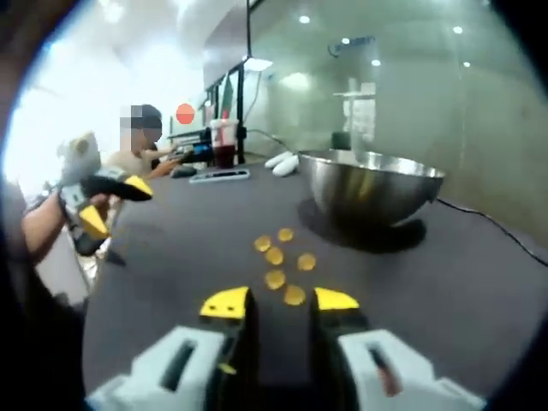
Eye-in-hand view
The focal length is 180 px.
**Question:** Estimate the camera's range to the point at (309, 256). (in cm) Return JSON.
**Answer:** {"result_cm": 17.0}

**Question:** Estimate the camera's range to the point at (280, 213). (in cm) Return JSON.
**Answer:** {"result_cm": 26.6}

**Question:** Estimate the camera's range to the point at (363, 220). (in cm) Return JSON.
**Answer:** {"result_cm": 17.3}

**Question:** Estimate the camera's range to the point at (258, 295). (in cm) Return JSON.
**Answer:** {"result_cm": 12.5}

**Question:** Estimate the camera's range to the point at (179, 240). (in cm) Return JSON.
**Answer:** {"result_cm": 19.2}

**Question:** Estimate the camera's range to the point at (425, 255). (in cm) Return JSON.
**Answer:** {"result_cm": 15.4}

